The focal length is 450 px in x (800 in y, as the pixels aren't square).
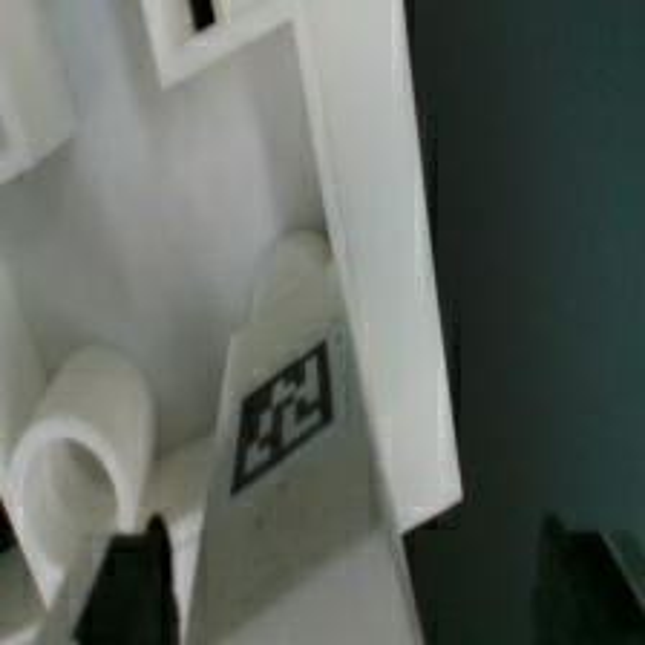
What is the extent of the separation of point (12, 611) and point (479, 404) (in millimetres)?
161

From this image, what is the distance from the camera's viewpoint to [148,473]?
150 millimetres

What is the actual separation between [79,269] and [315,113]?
0.08m

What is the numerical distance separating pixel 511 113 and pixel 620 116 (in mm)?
36

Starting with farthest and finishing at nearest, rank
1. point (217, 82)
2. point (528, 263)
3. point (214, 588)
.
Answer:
1. point (528, 263)
2. point (217, 82)
3. point (214, 588)

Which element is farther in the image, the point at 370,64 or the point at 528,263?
the point at 528,263

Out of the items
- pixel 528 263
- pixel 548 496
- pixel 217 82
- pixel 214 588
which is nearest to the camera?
pixel 214 588

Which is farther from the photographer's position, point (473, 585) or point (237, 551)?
point (473, 585)

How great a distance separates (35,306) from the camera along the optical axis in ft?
0.47

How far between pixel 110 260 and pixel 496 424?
0.14m

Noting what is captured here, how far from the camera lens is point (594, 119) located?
14.5cm

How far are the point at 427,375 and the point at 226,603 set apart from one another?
0.08m

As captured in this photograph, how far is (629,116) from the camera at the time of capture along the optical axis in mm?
145

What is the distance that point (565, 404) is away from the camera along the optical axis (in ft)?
0.55

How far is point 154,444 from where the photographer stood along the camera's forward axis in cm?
15.5

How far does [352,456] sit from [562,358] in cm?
12.0

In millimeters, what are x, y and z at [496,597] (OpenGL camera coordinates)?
(69, -64, -185)

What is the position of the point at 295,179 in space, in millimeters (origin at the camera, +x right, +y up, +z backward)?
(-10, 24, -142)

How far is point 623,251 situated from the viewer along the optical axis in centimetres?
15.6

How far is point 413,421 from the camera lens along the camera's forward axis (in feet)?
0.44

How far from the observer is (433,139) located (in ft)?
0.47

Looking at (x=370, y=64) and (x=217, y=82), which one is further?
(x=217, y=82)

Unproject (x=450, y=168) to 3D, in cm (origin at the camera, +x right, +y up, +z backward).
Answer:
(3.9, 2.7, -14.5)
